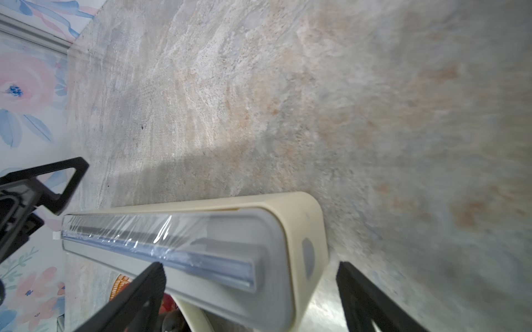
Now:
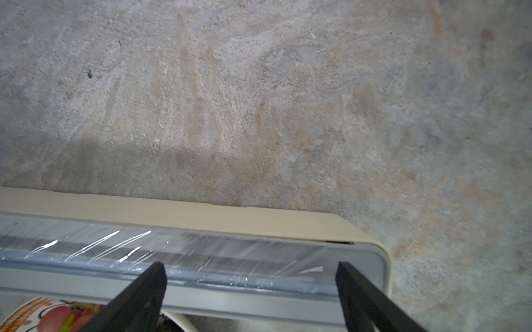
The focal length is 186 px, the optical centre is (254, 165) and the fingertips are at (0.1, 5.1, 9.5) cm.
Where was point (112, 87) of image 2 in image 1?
[150, 129]
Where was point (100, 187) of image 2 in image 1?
[153, 200]
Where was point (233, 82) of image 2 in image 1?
[206, 84]
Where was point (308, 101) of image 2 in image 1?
[264, 61]
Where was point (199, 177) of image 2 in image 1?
[199, 174]
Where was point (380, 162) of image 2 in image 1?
[374, 80]
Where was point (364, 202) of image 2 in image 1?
[366, 146]
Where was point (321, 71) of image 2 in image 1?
[269, 24]
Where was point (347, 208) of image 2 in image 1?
[343, 163]
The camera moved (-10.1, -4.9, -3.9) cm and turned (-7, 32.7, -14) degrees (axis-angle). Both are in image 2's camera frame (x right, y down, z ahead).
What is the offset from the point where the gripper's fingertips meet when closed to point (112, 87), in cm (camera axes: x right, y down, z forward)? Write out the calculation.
Match in image 1: (150, 129)
Lens distortion: small
Corrected for the turn = (150, 129) rotated by (7, -32.7, 14) degrees = (-76, -6)
Shift in x = -76 - 112 = -188 px
Pixels from centre = -76 - 254 = -330 px
Depth = (focal length · move right - pixels from centre · move ahead) / shift = (186 · (-10.1) - (-330) · (-3.9)) / (-188) = (-1878.6 - 1287) / (-188) = -3165.6 / (-188) = 16.8 cm
Right of the camera ≈ -12.8 cm
Down from the camera ≈ -6.6 cm
Offset = (right, down, depth) - fingertips = (-12.8, -6.6, 16.8) - (0.1, 5.1, 9.5) = (-12.9, -11.7, 7.3) cm
Between the fingers? no
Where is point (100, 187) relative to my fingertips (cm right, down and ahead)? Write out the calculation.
Match in image 1: (153, 200)
Lens distortion: small
Corrected for the turn = (153, 200) rotated by (7, -32.7, 14) degrees = (-90, 129)
Shift in x = -90 - 100 = -190 px
Pixels from centre = -90 - 254 = -344 px
Depth = (focal length · move right - pixels from centre · move ahead) / shift = (186 · (-10.1) - (-344) · (-3.9)) / (-190) = (-1878.6 - 1341.6) / (-190) = -3220.2 / (-190) = 16.9 cm
Right of the camera = (x - centre x) · depth / focal length = (100 - 254) · 16.9 / 186 = -14.0 cm
Down from the camera = (y - centre y) · depth / focal length = (187 - 165) · 16.9 / 186 = 2.0 cm
Offset = (right, down, depth) - fingertips = (-14.0, 2.0, 16.9) - (0.1, 5.1, 9.5) = (-14.1, -3.1, 7.4) cm
Between the fingers? no
